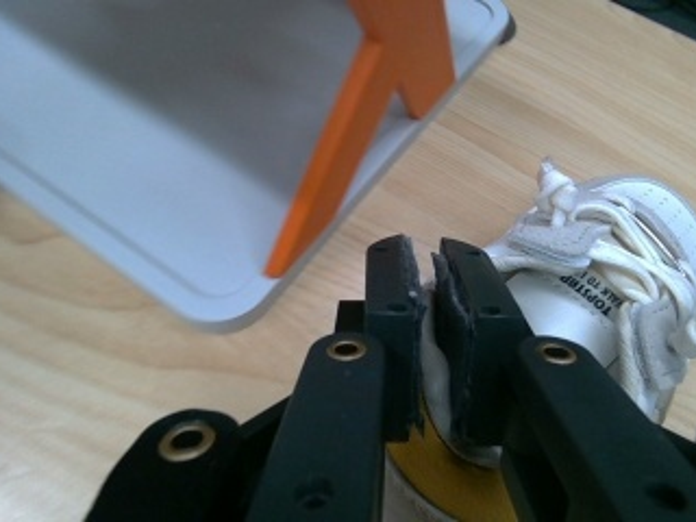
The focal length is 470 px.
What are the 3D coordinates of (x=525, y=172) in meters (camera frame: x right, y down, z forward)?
(0.091, -0.045, 0.235)

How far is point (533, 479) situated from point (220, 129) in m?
0.198

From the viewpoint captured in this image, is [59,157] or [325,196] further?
[59,157]

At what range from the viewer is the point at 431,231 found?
0.214 meters

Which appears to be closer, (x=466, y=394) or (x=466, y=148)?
(x=466, y=394)

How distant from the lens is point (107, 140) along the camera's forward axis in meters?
0.215

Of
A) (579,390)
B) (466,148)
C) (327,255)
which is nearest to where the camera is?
(579,390)

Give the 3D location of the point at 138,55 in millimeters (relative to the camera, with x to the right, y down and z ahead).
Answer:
(-103, -102, 241)

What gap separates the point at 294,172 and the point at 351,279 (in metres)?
0.054

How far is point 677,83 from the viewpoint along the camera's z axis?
0.914ft

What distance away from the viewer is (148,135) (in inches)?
8.55

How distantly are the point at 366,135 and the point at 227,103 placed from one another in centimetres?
9.0

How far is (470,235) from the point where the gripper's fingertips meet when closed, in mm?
112

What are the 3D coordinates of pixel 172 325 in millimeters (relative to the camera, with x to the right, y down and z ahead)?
(-66, 25, 186)

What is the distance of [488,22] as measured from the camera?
0.274 meters

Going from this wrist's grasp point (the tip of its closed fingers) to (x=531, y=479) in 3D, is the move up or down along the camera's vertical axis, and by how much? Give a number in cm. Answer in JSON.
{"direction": "down", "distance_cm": 2.7}

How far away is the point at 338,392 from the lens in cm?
6.5

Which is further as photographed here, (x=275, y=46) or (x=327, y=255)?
(x=275, y=46)

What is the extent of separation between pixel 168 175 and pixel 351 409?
173mm

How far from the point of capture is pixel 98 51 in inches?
9.48

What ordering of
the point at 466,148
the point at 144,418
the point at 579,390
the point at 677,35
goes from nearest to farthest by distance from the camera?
the point at 579,390
the point at 144,418
the point at 466,148
the point at 677,35

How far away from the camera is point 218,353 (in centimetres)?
18.2

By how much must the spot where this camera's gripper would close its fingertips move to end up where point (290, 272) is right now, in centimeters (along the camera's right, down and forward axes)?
(-4.0, -0.2, 7.8)

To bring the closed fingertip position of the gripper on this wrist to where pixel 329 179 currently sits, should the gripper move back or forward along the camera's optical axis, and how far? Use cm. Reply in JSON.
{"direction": "forward", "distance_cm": 5.8}

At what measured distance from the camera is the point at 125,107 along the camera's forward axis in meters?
0.225

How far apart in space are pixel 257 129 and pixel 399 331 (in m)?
0.166

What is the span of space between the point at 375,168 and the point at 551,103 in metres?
0.122
